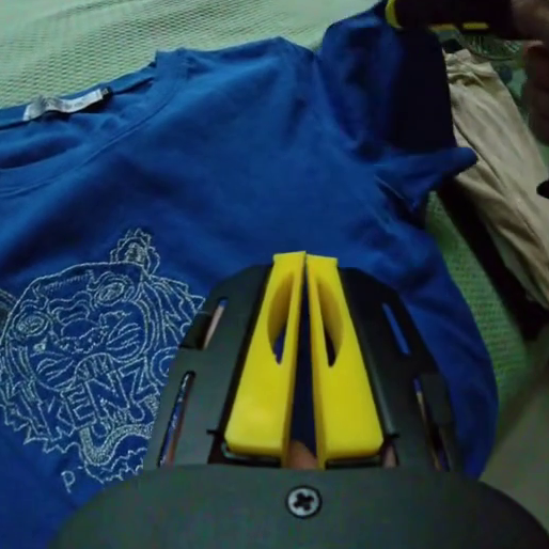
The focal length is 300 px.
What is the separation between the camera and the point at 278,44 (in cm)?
32.7

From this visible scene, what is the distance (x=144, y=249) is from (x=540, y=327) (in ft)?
1.607

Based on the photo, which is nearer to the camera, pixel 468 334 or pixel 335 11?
pixel 468 334

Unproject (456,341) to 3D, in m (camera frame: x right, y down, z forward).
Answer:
(0.183, 0.068, 0.263)

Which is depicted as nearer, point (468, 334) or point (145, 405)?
point (145, 405)

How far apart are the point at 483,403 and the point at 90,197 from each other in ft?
1.392

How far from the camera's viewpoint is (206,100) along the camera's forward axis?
0.275 metres

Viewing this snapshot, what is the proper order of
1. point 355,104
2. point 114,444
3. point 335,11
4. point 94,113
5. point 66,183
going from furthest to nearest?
point 335,11, point 355,104, point 94,113, point 66,183, point 114,444

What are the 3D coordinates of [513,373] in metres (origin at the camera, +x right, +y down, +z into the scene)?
(0.297, 0.126, 0.288)

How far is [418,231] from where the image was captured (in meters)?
0.298

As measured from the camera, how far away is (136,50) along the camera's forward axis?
0.318 metres

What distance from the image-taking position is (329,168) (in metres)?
0.296

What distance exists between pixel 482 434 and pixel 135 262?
378 mm

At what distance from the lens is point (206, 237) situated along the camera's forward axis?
0.810 feet

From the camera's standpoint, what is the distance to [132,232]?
231mm

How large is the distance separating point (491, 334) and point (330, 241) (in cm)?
22.8

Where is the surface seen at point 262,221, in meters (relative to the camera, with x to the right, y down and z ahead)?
(-0.011, -0.046, 0.262)

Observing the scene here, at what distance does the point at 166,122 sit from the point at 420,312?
0.304 metres

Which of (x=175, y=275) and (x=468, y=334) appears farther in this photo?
(x=468, y=334)

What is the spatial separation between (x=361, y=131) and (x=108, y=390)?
1.154 ft

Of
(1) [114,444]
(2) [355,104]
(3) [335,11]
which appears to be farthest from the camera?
(3) [335,11]

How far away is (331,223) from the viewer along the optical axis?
0.278 meters

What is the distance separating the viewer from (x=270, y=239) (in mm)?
258
